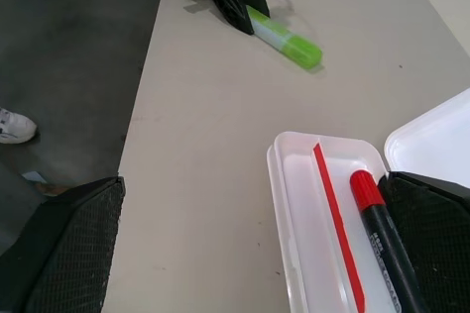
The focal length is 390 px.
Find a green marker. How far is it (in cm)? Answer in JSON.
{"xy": [293, 45], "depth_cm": 41.3}
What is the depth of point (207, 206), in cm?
27.1
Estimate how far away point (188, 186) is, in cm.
27.9
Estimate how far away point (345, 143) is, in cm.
32.0
